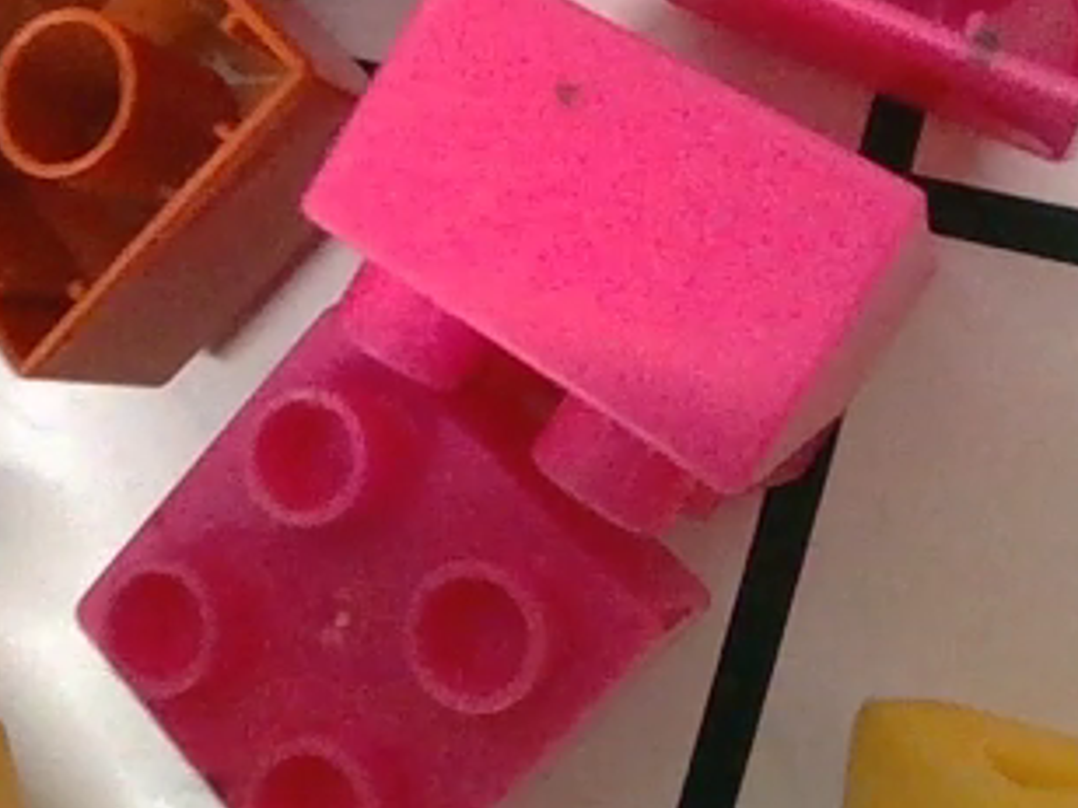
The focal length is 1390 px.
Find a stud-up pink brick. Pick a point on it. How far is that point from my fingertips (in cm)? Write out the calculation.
Where the fingertips would meet: pixel (424, 787), depth ~ 9.3 cm
Stud-up pink brick: pixel (397, 631), depth ~ 9.2 cm
Ahead = object depth - fingertip depth = 9.2 - 9.3 = -0.1 cm
Right of the fingertips ~ -0.2 cm
Down from the fingertips ~ -1.1 cm
Total distance = sqrt(ahead**2 + right**2 + down**2) = sqrt((-0.1)**2 + (-0.2)**2 + (-1.1)**2) = 1.1 cm
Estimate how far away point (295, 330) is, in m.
0.12
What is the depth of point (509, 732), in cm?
8.8
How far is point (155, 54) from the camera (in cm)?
10.5
